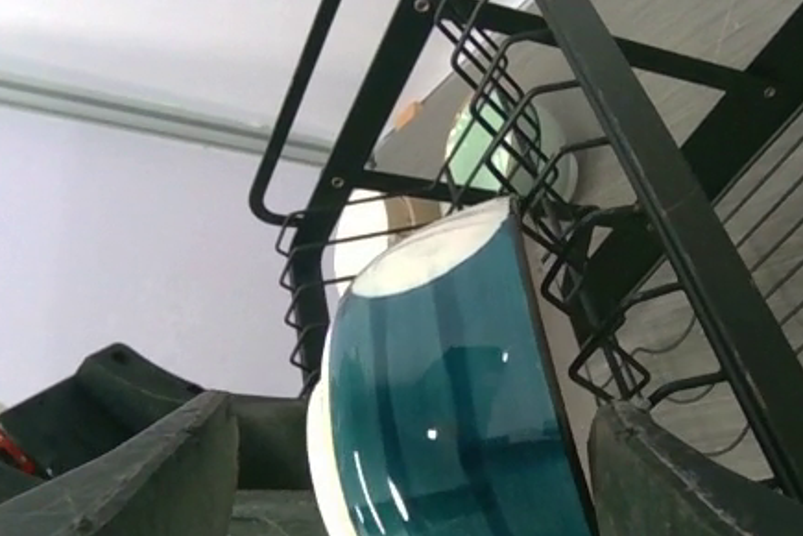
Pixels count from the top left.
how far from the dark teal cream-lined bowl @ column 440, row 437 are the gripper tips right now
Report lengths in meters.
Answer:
0.010
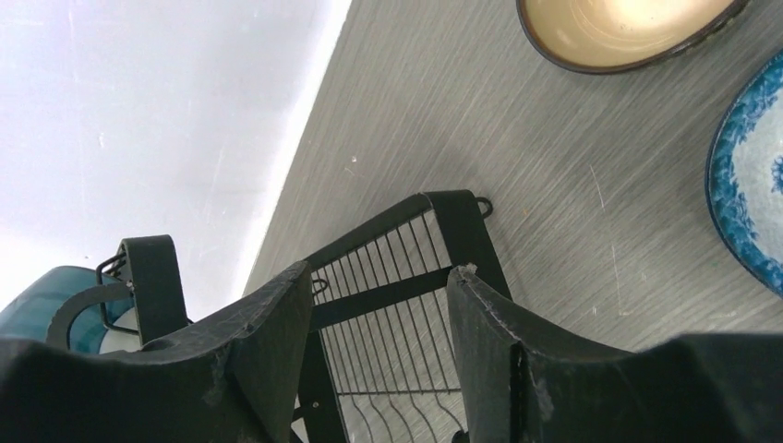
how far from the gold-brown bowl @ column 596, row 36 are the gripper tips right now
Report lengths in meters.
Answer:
0.178
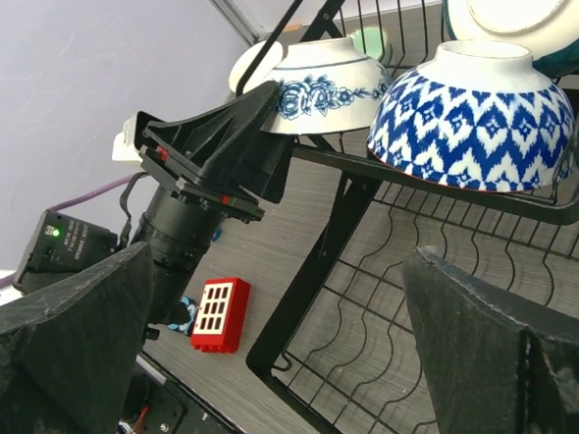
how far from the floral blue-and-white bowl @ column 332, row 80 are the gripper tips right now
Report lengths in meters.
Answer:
0.174
